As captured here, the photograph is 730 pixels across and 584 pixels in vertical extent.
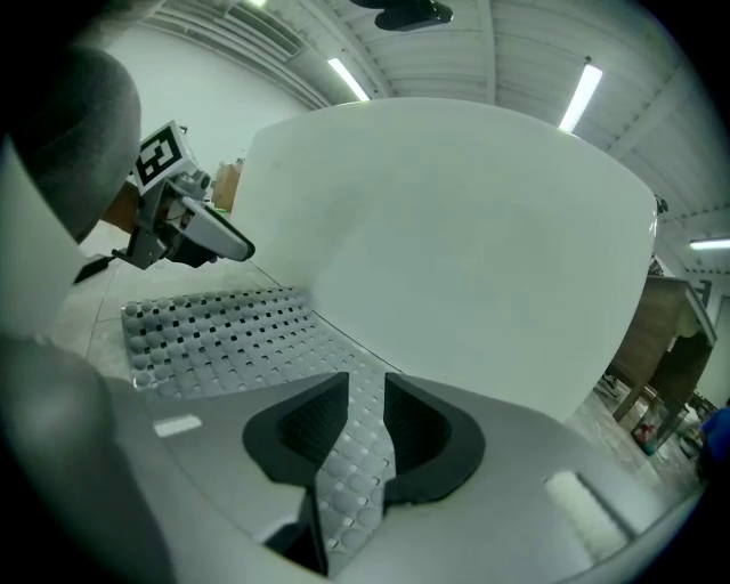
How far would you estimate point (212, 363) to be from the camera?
0.625ft

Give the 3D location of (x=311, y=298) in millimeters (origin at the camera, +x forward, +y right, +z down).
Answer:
(431, -137, 17)

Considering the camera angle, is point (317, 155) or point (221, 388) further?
point (317, 155)

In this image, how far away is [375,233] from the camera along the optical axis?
329mm

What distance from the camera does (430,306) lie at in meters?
0.30

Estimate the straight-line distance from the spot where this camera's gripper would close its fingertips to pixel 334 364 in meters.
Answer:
0.21

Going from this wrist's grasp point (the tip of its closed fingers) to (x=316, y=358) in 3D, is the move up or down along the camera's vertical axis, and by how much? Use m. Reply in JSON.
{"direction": "down", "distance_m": 0.068}

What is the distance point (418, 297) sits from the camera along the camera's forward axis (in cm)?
30.7

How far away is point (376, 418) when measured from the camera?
22.3 centimetres

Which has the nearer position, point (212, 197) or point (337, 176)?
point (337, 176)

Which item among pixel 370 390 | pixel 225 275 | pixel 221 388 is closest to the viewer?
pixel 221 388

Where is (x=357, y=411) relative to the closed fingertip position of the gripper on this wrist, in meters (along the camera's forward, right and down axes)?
(0.119, -0.005, 0.121)

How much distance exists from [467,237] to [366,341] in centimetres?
27.9

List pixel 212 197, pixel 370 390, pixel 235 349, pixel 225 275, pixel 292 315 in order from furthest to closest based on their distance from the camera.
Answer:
1. pixel 212 197
2. pixel 225 275
3. pixel 292 315
4. pixel 370 390
5. pixel 235 349

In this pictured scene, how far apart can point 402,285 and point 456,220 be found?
148 millimetres

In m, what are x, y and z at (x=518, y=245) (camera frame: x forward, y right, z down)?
(0.218, 0.238, -0.072)

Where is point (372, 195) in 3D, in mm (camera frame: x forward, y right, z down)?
(321, 13, -191)

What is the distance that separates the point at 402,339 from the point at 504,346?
186mm

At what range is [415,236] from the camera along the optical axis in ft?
0.97

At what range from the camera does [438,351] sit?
300 mm

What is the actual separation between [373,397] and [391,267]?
230mm

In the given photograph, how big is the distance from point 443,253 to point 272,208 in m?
0.52

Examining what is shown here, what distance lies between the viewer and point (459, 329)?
0.915 feet

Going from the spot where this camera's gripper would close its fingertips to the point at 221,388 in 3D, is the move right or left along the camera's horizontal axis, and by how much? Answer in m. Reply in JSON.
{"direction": "left", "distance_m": 0.181}

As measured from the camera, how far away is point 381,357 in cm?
35.6

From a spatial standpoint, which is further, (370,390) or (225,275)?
(225,275)

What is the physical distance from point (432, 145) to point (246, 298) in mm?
448
